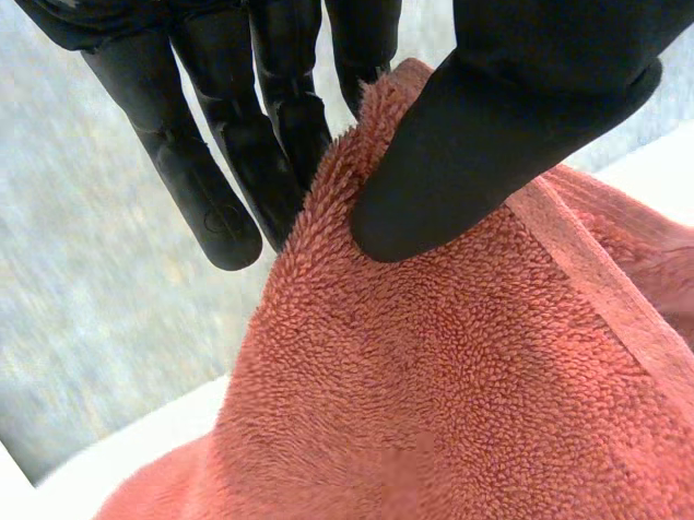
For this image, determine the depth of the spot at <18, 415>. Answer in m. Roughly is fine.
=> I'd estimate 0.50 meters.
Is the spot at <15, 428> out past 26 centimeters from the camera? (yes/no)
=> Yes
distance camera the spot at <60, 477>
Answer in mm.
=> That's 472 millimeters.
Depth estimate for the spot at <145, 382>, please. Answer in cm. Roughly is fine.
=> Estimated at 53 centimeters.
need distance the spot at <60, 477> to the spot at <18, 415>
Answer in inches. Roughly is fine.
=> Looks like 4 inches.
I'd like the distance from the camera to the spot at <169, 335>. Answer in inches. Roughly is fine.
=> It's 21 inches away.
